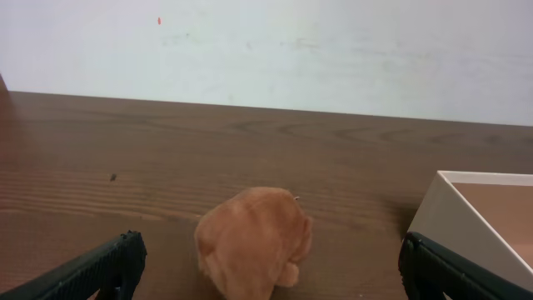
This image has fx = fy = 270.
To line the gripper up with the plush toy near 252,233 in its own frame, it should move 11 mm to the left and 81 mm down.
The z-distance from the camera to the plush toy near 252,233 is 214 mm.
